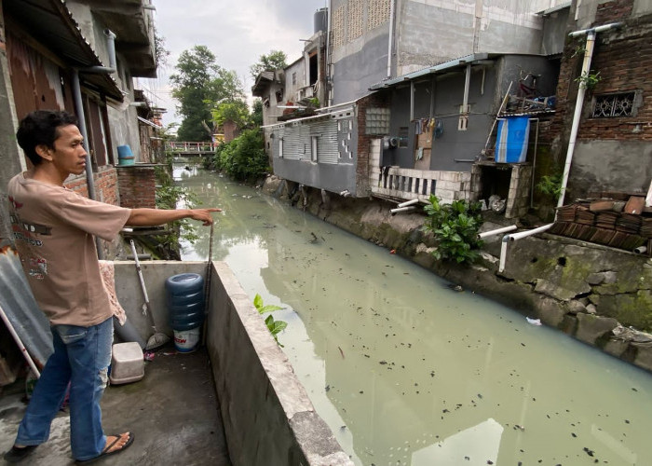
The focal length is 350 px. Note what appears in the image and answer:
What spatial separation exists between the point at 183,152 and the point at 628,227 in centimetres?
3575

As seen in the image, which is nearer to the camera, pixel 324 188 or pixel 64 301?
pixel 64 301

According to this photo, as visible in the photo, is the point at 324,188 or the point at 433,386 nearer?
the point at 433,386

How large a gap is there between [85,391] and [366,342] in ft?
13.7

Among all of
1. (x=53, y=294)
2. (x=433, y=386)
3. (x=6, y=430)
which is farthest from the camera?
(x=433, y=386)

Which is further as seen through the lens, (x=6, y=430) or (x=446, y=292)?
(x=446, y=292)

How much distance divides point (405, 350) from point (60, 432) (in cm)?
422

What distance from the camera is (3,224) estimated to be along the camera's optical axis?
2.39 meters

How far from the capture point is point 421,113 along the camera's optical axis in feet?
32.2

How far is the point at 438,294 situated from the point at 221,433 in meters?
5.57

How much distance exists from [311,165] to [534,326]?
9503 millimetres

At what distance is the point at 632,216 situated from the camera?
5215mm

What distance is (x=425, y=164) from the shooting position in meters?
9.88

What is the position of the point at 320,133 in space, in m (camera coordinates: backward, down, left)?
(-12.50, -3.49, 0.18)

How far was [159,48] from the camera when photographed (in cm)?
1664

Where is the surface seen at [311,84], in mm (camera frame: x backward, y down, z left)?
(-17125, -7167, 696)

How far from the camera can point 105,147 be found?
580 cm

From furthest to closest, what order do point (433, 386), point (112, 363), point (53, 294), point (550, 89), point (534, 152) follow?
point (550, 89) > point (534, 152) > point (433, 386) > point (112, 363) > point (53, 294)

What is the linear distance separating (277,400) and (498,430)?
3.41 metres

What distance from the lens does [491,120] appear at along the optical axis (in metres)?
7.95

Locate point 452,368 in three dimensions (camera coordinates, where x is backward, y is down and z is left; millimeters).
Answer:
(-4891, 1867, -1739)

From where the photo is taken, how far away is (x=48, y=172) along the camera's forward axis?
5.63 feet

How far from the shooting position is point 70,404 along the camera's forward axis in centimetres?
191
